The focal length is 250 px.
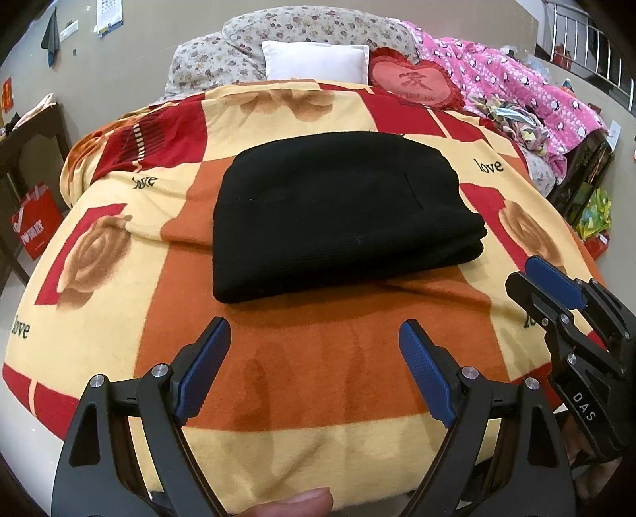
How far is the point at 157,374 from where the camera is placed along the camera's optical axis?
0.066 metres

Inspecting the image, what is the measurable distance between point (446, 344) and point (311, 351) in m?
0.088

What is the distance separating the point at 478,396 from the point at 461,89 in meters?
1.304

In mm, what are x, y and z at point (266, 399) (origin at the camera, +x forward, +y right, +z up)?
(114, -26, -75)

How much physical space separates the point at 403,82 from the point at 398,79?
0.081 ft

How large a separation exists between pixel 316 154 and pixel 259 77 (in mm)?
807

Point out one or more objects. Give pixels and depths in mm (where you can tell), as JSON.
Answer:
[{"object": "red bag", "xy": [36, 223]}, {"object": "black pants", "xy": [338, 211], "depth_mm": 156}, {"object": "patterned blanket", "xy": [119, 223], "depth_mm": 194}]

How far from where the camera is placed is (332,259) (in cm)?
13.5

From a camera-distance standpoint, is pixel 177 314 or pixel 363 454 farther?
pixel 177 314

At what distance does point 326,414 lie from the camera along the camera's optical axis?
0.361 feet

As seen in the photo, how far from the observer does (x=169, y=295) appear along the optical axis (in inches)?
5.99

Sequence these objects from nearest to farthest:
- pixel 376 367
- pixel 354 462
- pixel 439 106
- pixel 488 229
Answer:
1. pixel 354 462
2. pixel 376 367
3. pixel 488 229
4. pixel 439 106

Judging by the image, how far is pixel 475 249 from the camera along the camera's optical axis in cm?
16.9

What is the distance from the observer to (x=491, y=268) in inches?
7.19

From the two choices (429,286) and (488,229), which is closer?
(429,286)

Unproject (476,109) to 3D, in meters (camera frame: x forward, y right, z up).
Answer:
(0.715, 0.677, 0.631)

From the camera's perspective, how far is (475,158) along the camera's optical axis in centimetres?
30.3

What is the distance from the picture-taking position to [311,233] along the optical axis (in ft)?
0.472
